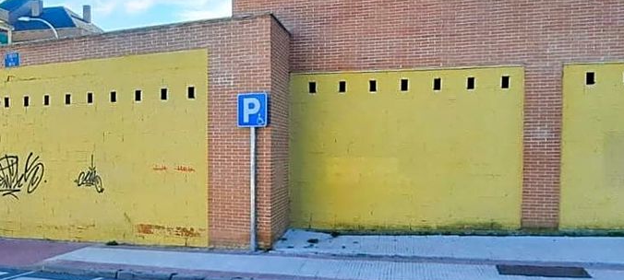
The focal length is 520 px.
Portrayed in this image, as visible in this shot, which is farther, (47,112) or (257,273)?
(47,112)

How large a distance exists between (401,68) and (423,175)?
2.17m

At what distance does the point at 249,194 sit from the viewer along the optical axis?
30.6 feet

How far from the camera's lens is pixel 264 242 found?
9.25 meters

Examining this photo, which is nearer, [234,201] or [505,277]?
[505,277]

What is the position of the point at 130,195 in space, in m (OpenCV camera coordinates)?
(-3.59, 1.11, 9.90)

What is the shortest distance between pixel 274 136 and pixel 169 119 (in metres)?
2.06

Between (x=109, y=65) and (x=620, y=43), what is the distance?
9.64 m

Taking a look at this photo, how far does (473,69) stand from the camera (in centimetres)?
1070

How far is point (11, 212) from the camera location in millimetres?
10849

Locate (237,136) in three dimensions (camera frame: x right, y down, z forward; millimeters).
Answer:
(-1386, -51, 9426)

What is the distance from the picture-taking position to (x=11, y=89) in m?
10.9

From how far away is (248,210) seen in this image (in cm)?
933

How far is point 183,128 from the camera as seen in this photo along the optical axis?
970 centimetres

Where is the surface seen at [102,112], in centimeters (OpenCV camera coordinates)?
(-424, -55, 1011)

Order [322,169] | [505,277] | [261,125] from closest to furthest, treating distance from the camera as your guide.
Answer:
[505,277], [261,125], [322,169]

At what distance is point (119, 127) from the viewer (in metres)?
10.0

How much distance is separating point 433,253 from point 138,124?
589 centimetres

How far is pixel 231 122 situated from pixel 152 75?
1.90 m

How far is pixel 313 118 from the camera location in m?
11.0

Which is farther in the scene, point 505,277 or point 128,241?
point 128,241

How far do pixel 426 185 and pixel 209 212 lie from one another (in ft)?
14.2

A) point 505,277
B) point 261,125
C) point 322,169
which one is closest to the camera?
point 505,277
